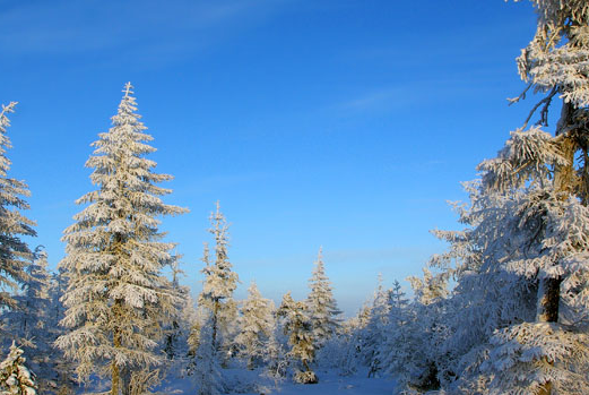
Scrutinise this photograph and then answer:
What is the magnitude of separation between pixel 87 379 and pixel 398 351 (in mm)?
17145

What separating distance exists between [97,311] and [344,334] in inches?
2075

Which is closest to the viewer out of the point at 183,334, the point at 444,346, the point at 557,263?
the point at 557,263

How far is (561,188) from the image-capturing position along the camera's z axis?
12.1 m

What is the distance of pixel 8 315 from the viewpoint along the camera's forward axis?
33.4 m

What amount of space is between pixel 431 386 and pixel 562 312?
1518 cm

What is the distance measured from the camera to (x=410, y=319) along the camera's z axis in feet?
99.9

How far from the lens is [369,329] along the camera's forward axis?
5608 centimetres

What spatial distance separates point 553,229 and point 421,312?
707 inches

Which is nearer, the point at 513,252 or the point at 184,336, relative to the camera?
the point at 513,252

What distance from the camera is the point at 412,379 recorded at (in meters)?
27.2

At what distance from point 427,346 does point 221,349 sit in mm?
24674

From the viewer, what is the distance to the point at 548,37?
11.9 m

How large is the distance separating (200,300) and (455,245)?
73.7 feet

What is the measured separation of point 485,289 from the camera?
1386 cm

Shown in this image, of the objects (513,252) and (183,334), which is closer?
(513,252)

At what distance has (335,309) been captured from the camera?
57388 millimetres

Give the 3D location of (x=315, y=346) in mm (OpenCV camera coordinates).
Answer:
(2110, 14797, 52329)

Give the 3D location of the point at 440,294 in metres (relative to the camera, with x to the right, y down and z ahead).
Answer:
(9.78, 6.48, 35.21)

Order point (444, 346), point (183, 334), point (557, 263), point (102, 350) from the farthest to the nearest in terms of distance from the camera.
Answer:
1. point (183, 334)
2. point (102, 350)
3. point (444, 346)
4. point (557, 263)

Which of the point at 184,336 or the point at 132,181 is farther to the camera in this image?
the point at 184,336

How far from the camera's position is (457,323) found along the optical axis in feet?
52.4

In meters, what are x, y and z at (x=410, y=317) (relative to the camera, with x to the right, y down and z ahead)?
(6.72, 6.89, 30.38)
